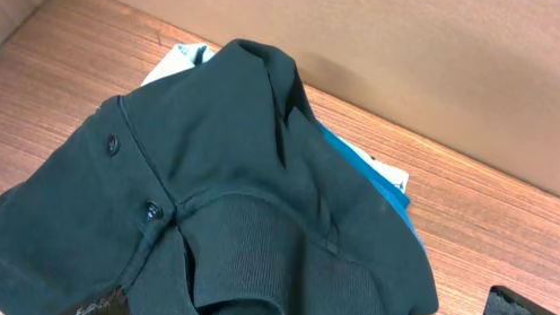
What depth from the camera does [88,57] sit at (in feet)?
1.45

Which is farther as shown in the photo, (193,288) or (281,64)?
(281,64)

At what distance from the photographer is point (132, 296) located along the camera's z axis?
205 millimetres

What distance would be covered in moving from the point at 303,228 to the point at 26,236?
0.16 meters

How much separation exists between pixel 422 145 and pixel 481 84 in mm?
111

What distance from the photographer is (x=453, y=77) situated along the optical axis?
320 millimetres

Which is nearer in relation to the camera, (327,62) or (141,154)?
(141,154)

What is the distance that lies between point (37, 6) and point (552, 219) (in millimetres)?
649

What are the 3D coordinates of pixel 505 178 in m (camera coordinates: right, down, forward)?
(0.256, 0.024, 0.395)

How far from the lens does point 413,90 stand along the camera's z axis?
357 mm

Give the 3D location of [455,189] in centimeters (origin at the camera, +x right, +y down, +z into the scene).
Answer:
(19.4, 3.5, 38.8)

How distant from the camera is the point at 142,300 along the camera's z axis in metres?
0.20

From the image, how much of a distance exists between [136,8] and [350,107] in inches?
11.39

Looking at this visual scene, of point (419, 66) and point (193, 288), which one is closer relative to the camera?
point (193, 288)

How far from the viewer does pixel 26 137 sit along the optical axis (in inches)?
15.66

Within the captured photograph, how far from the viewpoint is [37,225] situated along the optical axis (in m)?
0.22

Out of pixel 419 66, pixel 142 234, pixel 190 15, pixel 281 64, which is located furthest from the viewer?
pixel 190 15

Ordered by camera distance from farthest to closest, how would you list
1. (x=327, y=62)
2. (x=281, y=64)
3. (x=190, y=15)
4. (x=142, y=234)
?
1. (x=190, y=15)
2. (x=327, y=62)
3. (x=281, y=64)
4. (x=142, y=234)

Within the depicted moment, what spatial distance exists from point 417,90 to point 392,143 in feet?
0.24

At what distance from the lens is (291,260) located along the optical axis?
195mm

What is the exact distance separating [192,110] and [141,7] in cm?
31.2

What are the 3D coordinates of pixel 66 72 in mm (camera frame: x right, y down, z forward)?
(-238, -94, 433)

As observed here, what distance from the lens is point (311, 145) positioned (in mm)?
232
